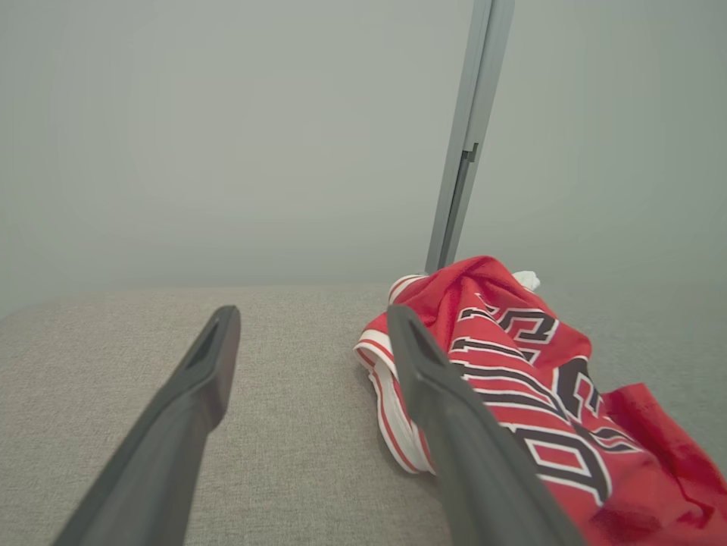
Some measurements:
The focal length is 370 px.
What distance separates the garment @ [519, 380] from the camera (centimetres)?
19.5 cm
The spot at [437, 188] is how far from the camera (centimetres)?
74.4 cm
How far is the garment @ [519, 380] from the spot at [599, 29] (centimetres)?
73.9 cm
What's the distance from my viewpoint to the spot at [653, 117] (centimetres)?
76.4 cm
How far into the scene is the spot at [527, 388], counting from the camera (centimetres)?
19.1 cm
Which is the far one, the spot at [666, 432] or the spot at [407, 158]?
the spot at [407, 158]
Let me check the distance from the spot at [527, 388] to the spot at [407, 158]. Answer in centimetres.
57.9 cm
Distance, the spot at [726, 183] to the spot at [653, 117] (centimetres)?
27.3 cm
